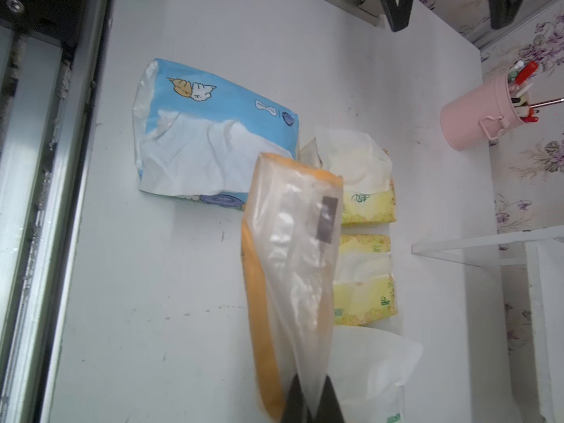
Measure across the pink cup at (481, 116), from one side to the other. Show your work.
Actual size: about 9.1 cm
Opposite edges: (468, 92), (494, 139)
Apparent size = sqrt((494 - 468)^2 + (139 - 92)^2) = 54 px
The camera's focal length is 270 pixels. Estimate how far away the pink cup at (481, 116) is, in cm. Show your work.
Depth = focal length * actual size / apparent size = 270 * 9.1 / 54 = 45.5 cm
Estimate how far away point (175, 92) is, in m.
0.219
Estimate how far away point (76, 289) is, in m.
0.215
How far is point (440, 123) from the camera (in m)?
0.528
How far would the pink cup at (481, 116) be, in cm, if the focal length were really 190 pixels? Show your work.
Depth = focal length * actual size / apparent size = 190 * 9.1 / 54 = 32.0 cm
